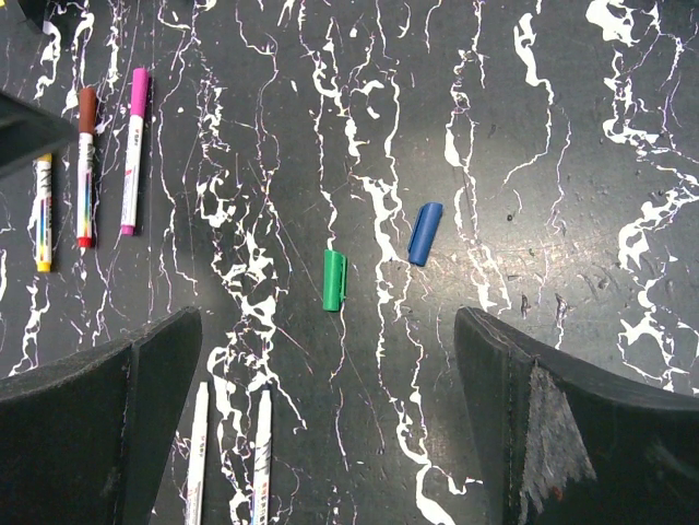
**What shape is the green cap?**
Cylindrical, with a clip

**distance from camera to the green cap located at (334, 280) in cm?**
29.2 centimeters

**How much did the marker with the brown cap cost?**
The photo doesn't show what that marker cost, so I can't tell.

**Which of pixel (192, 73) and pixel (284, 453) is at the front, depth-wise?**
pixel (284, 453)

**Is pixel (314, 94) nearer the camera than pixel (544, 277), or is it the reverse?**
pixel (544, 277)

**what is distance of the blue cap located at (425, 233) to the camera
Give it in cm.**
28.0 centimeters

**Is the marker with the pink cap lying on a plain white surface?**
No, the surface is black with white veins.

